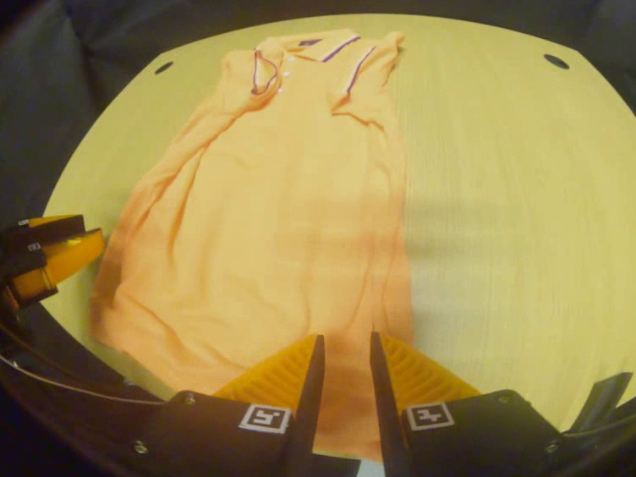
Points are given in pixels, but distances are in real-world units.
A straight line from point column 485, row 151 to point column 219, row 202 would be 25 centimetres long.
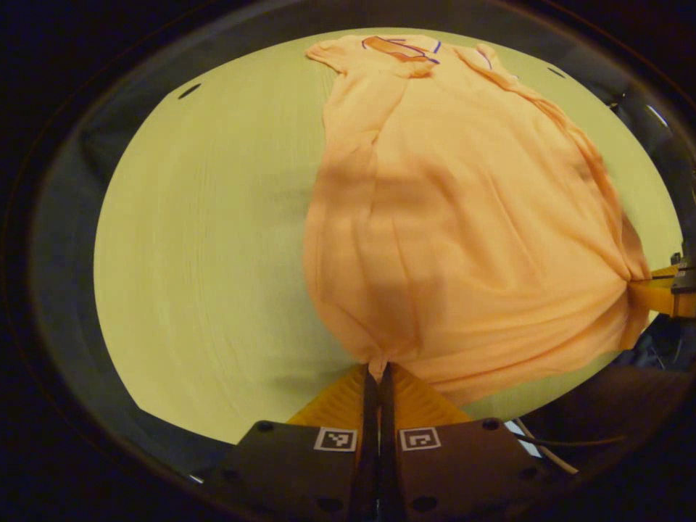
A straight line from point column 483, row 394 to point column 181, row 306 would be 32 centimetres long.
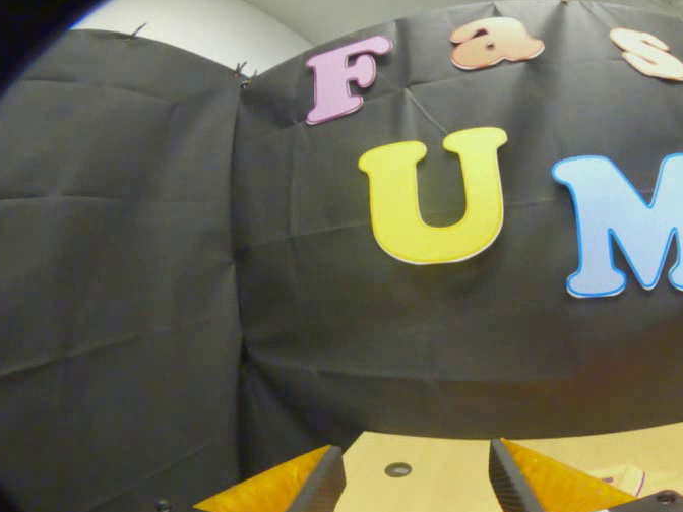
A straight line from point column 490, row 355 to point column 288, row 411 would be 42 centimetres long.
